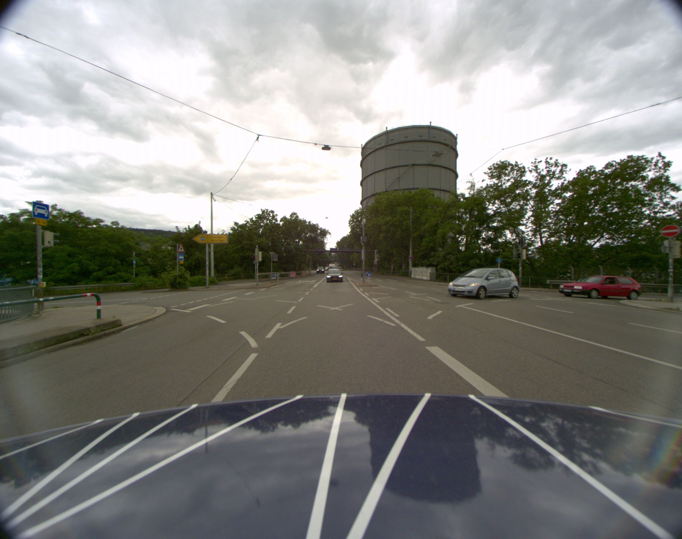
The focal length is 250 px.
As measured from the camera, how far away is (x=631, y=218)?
76.1 ft

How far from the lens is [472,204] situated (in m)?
27.7

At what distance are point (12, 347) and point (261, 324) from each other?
15.3ft

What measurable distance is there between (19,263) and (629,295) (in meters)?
46.2

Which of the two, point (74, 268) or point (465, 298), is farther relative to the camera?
point (74, 268)

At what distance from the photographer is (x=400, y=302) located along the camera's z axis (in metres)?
11.0

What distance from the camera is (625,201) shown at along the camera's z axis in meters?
22.5

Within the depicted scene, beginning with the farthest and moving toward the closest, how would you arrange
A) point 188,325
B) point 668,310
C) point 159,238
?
point 159,238 → point 668,310 → point 188,325

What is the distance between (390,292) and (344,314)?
24.3 ft

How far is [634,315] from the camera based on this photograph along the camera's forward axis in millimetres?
8691

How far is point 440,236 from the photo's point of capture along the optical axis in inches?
1062

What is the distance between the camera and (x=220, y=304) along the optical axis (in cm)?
1200

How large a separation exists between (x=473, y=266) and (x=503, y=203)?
7.73m

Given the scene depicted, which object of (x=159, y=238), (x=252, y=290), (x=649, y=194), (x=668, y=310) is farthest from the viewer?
(x=159, y=238)

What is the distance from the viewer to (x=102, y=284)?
75.6ft

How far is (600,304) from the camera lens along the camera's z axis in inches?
462

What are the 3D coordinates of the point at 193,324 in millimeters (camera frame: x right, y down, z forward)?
(-4551, 1688, 7750)

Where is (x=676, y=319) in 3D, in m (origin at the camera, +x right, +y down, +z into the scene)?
(11.24, 1.68, 8.17)

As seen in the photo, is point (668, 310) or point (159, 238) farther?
point (159, 238)

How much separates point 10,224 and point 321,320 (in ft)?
107

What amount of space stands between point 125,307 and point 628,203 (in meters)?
39.4

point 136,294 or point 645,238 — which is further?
point 645,238

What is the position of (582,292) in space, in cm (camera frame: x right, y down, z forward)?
(1452, 135, 1473)
